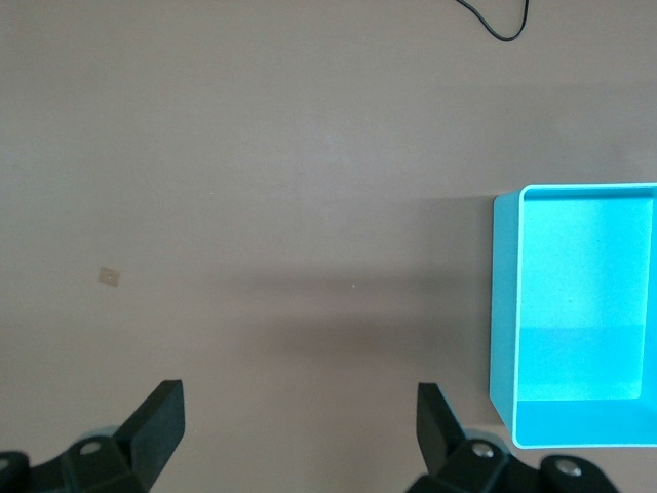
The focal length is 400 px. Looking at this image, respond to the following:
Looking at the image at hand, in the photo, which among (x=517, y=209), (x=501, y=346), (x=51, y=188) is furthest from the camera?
(x=51, y=188)

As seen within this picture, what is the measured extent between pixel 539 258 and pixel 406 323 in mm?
209

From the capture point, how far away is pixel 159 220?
1.840ft

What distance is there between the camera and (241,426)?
589 mm

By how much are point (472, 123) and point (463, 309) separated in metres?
0.260

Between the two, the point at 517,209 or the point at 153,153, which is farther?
the point at 153,153

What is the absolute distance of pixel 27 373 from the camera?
23.09 inches

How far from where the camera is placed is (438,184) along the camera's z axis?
1.807 feet

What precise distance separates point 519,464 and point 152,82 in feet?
1.968

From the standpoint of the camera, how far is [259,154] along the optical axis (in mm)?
550

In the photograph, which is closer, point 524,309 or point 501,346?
point 501,346

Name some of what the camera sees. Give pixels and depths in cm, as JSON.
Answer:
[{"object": "bin", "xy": [502, 307], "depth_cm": 52.0}]

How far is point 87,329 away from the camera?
578 mm

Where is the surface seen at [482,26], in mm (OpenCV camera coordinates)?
(204, -299, 529)

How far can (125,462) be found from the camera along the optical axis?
0.355ft

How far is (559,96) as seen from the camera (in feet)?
1.761

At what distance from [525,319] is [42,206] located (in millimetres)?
708

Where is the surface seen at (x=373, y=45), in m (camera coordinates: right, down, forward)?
(0.057, -0.273, 0.534)
